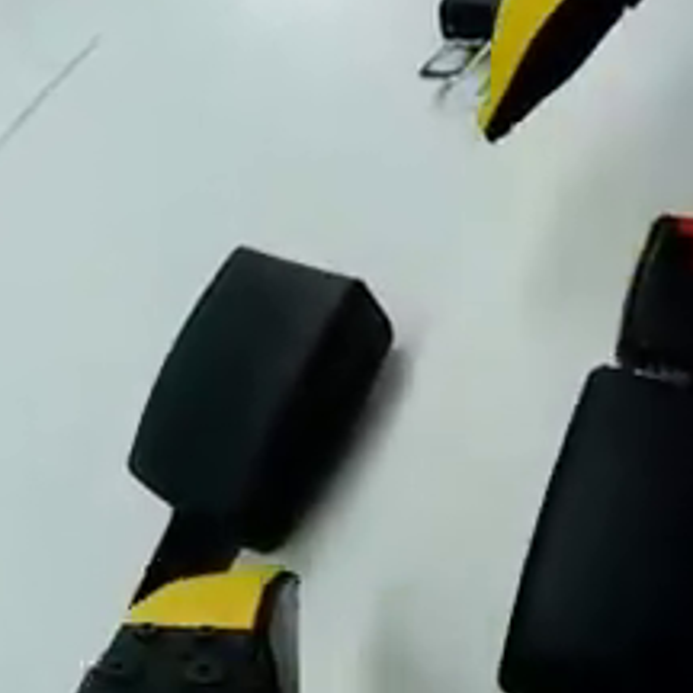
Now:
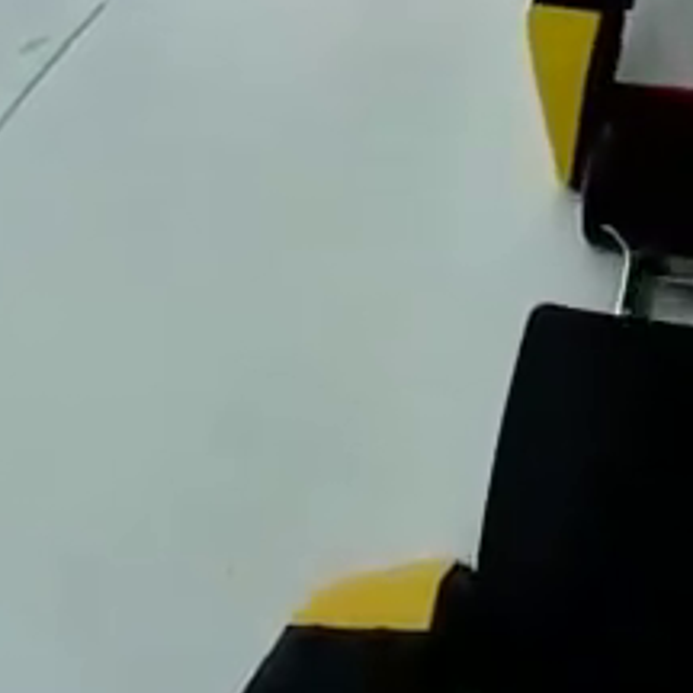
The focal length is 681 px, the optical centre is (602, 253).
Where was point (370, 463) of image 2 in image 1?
[160, 332]
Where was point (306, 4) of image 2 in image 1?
[235, 33]
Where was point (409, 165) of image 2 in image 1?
[251, 148]
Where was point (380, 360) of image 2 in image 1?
[188, 272]
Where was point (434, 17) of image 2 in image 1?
[314, 42]
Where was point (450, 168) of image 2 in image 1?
[275, 150]
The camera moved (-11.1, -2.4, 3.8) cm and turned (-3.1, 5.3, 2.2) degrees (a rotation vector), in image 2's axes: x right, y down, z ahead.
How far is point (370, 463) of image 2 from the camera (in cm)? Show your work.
In image 1: (160, 332)
Lens distortion: too large to triangulate
Estimated depth ≈ 13.9 cm
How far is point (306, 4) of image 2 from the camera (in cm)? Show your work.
In image 1: (235, 33)
Lens distortion: too large to triangulate
Estimated depth ≈ 26.2 cm
